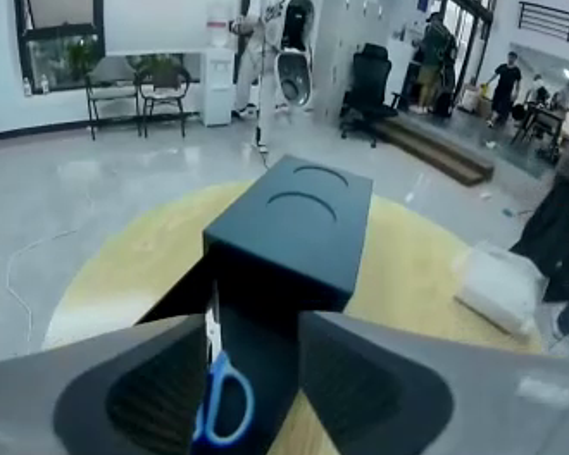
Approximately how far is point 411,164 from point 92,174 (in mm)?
2907

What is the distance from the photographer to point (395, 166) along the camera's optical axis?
2.484 metres

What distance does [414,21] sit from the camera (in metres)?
3.141

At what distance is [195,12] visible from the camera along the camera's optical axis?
2.130m

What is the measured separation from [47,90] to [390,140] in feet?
12.874

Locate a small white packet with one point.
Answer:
[497, 288]

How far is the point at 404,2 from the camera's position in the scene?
2.882 meters

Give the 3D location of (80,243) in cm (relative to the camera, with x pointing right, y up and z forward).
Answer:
(-102.9, -12.2, 110.0)

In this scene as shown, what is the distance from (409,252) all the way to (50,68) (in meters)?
3.331

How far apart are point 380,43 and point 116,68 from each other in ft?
10.157

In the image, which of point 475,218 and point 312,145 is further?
point 312,145

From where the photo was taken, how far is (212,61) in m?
2.101

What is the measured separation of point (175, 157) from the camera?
1.912m

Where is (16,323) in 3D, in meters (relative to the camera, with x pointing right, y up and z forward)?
(-1.038, -0.446, 0.717)

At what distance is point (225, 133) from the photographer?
7.925 feet

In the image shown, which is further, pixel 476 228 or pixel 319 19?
pixel 319 19

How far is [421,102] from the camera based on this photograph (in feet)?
11.558

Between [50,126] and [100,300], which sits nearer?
[100,300]
